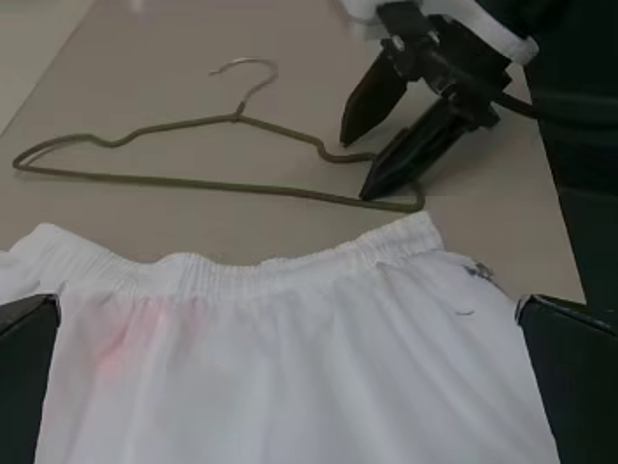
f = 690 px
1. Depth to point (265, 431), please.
0.276 m
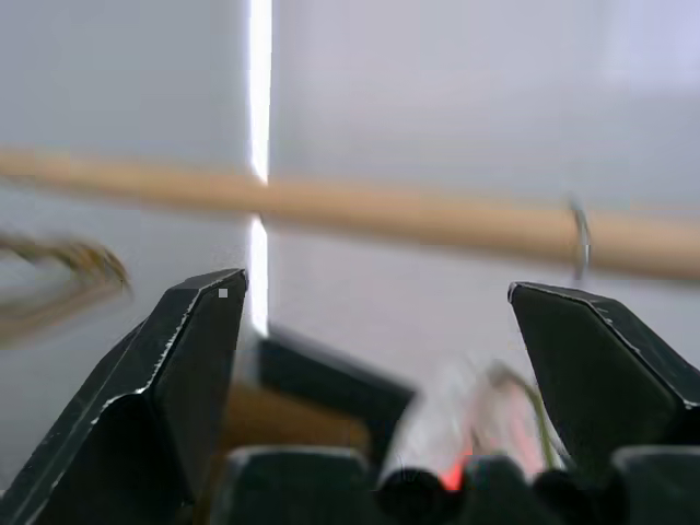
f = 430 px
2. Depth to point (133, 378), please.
0.060 m
